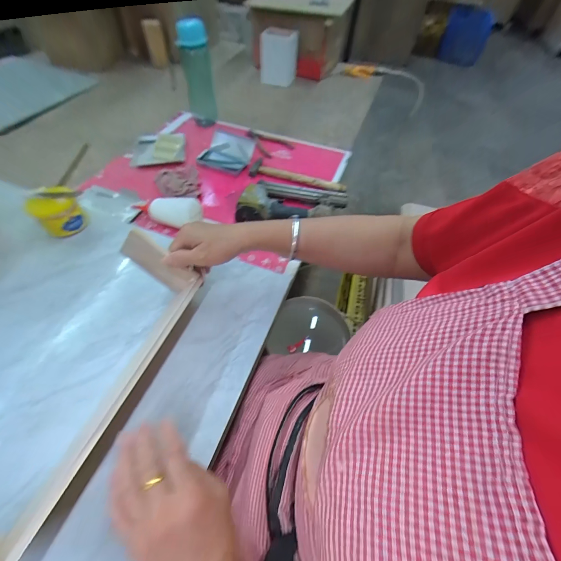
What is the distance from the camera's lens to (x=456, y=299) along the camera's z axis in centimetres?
21.5

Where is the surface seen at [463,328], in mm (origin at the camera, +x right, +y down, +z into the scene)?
(122, 32, 186)

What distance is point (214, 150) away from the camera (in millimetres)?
777

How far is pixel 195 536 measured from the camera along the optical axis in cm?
23.8

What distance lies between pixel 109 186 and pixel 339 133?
0.709 m

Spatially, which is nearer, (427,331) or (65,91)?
(427,331)

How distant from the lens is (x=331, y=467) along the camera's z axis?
0.183 metres

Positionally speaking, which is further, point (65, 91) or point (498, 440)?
point (65, 91)

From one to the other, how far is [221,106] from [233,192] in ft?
1.754

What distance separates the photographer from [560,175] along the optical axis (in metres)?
0.209

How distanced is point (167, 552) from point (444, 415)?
0.819ft

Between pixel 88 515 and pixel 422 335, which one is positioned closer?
pixel 422 335

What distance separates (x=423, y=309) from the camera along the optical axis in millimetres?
232

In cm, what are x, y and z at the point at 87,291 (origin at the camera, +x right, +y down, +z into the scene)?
(-33.3, 1.9, 48.2)

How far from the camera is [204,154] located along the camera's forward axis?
0.758 m

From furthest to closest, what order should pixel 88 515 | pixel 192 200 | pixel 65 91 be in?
pixel 65 91, pixel 192 200, pixel 88 515

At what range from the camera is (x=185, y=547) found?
9.23 inches

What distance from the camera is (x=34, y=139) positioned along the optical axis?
0.865 m

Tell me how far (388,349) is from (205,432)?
0.270m

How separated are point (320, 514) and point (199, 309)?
34.2 cm

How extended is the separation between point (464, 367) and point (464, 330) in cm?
2.9

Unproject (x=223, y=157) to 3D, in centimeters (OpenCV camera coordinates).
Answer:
(-15.1, -32.7, 74.7)

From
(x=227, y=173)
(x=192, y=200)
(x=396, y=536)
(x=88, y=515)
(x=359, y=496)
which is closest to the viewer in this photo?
(x=396, y=536)
